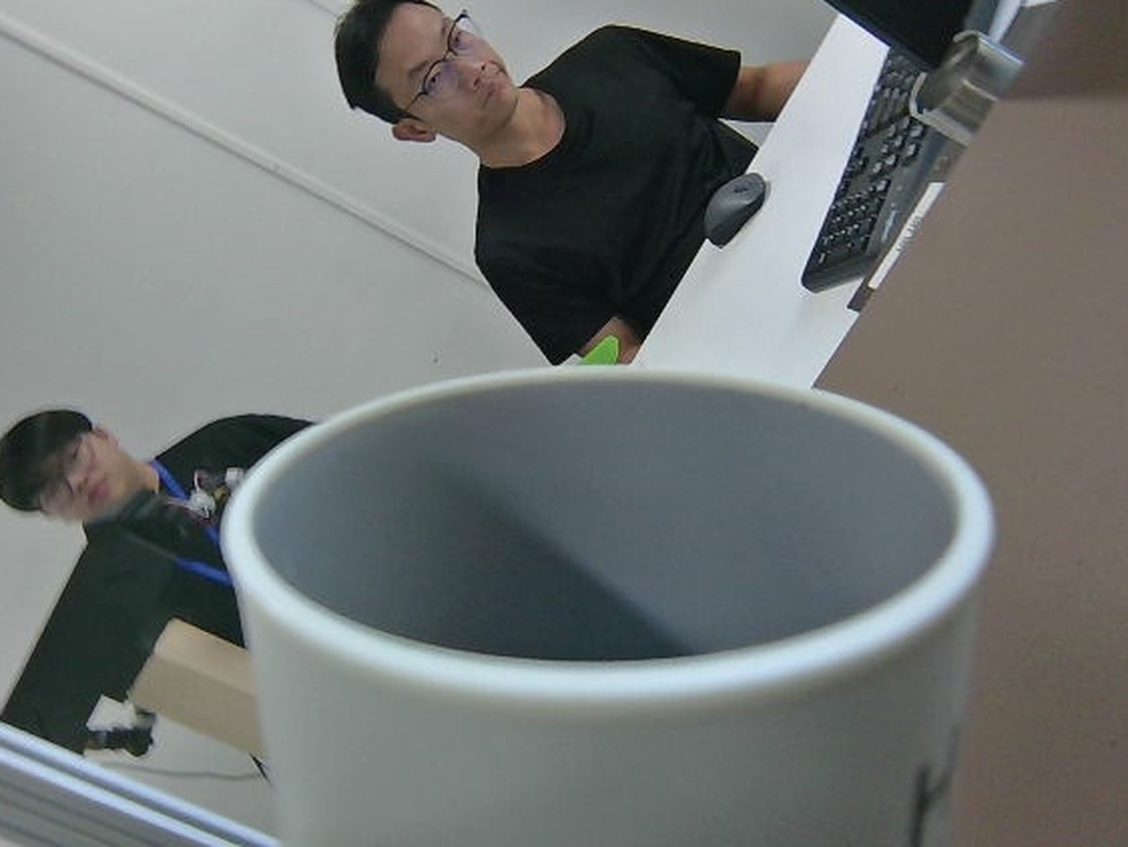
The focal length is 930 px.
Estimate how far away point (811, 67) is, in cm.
118.3
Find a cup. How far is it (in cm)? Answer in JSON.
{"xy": [567, 607], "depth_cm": 15.6}
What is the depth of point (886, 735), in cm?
8.6
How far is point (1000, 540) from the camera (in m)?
0.369
